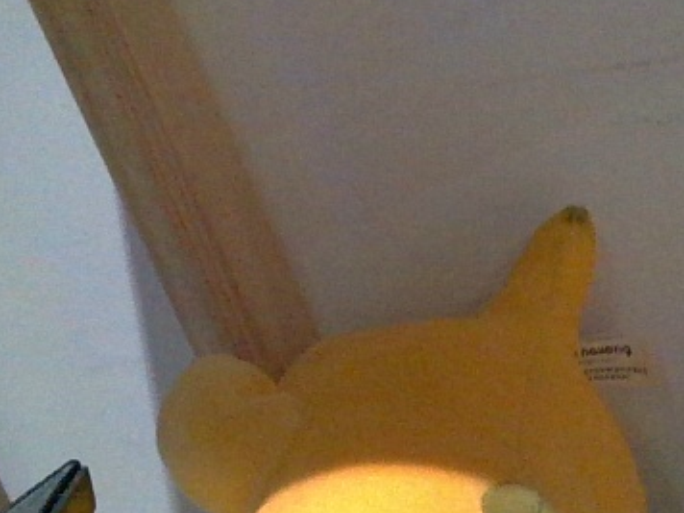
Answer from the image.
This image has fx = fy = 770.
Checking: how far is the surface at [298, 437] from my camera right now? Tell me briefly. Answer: Depth: 20.9 centimetres.
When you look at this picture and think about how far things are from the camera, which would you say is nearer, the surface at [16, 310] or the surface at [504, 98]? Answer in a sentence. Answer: I'd say the surface at [504, 98].
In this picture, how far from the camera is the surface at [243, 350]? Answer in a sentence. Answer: It's about 31.7 centimetres away.
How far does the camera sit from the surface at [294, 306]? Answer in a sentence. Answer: I'd estimate 36.2 centimetres.
